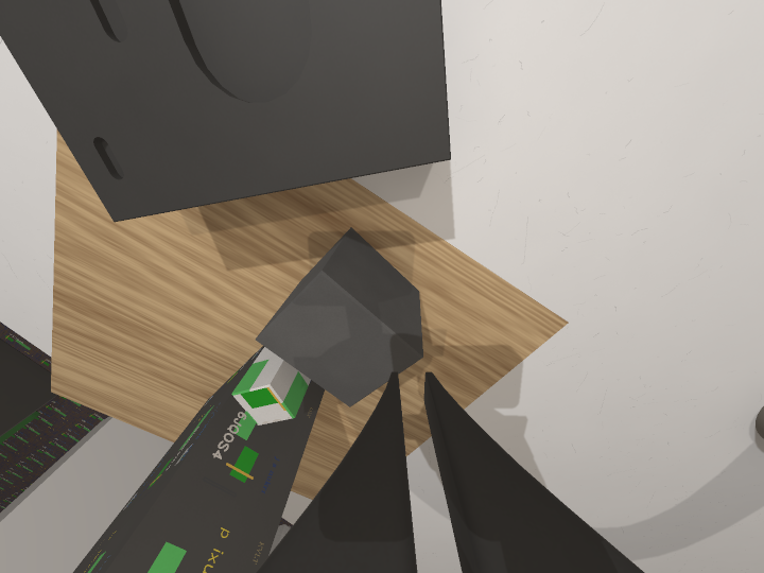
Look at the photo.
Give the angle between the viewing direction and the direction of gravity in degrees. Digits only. 28
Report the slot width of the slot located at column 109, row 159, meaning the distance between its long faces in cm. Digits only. 0.6
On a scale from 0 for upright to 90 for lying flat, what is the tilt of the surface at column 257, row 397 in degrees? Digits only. 90
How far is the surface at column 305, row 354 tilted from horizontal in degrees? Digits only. 0
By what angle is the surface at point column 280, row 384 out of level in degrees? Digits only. 90
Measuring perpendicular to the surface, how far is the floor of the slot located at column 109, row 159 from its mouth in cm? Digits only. 0.3
